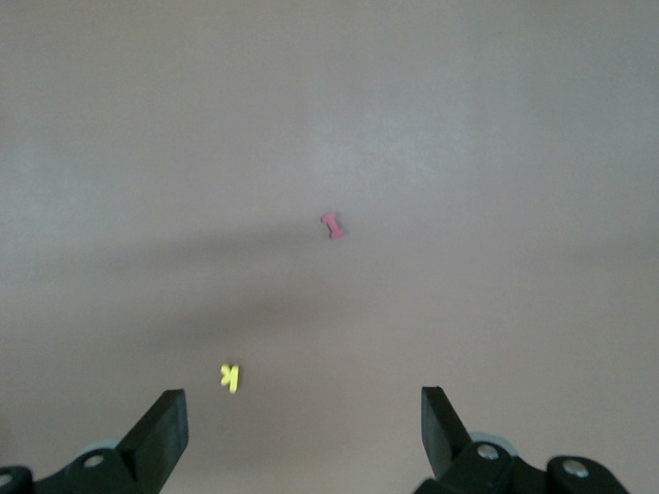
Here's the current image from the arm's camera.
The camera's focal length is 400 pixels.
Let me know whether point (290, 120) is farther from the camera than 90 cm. no
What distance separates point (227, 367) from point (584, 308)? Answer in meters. about 0.494 m
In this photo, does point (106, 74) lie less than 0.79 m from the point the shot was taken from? yes
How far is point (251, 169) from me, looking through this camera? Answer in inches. about 19.4 in
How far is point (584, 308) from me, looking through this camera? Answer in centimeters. about 53.3 cm
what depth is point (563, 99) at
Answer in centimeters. about 47.7 cm
